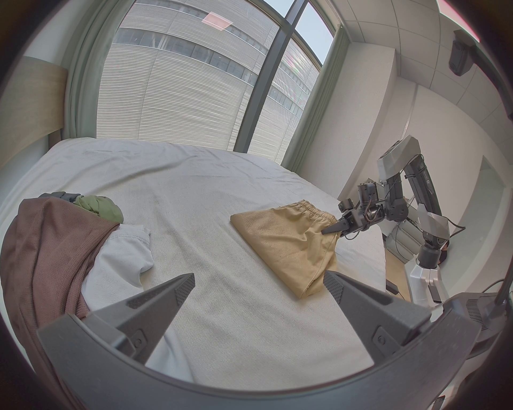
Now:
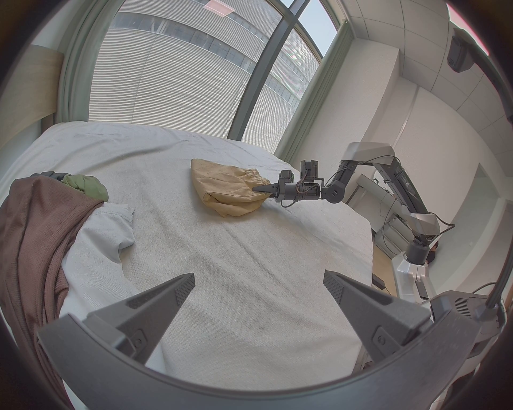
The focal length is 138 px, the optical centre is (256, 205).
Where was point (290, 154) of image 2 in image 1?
[296, 162]
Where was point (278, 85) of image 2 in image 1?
[279, 94]
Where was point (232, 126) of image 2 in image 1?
[237, 138]
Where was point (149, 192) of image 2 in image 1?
[164, 212]
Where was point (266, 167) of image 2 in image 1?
[274, 178]
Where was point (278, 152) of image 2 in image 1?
[285, 162]
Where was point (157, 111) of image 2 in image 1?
[164, 127]
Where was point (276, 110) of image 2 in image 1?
[280, 120]
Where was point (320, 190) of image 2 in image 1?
moved
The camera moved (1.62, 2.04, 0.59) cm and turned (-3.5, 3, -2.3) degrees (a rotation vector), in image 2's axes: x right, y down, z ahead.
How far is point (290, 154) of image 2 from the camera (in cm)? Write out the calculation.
Match in image 1: (296, 162)
Lens distortion: small
With the camera's turn undone = (296, 162) rotated by (3.5, -3, 2.3) degrees = (291, 155)
Parallax in x = 291 - 290 = 1 px, too small to triangulate
Estimated depth: about 196.5 cm
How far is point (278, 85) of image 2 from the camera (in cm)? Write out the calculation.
Match in image 1: (279, 94)
Lens distortion: too large to triangulate
Estimated depth: about 127.3 cm
